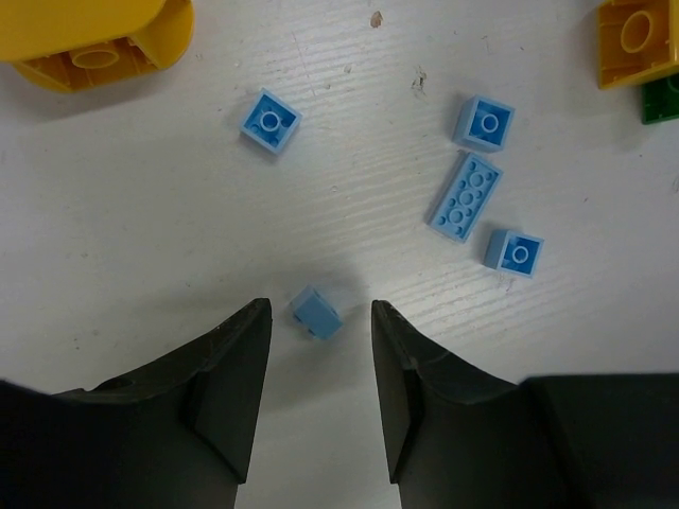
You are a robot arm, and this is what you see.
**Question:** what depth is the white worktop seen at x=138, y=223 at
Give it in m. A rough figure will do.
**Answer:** About 0.15 m

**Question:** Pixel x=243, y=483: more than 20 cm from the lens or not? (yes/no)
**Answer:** No

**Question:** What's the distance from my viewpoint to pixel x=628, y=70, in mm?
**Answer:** About 153 mm

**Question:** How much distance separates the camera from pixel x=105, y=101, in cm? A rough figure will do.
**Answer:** About 14 cm

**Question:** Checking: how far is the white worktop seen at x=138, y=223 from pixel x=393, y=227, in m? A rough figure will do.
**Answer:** About 0.09 m

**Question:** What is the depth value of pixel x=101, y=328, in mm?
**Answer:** About 151 mm

